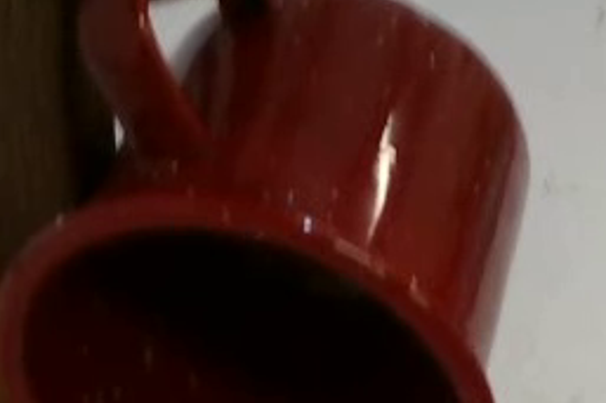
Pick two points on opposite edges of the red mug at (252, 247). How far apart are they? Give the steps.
Actual size ≈ 7.8 cm
Endpoints: (86, 204), (497, 312)
Apparent size = √((497 - 86)² + (312 - 204)²) = 425 px
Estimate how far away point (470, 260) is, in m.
0.267
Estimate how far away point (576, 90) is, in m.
0.476
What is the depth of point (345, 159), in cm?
25.8
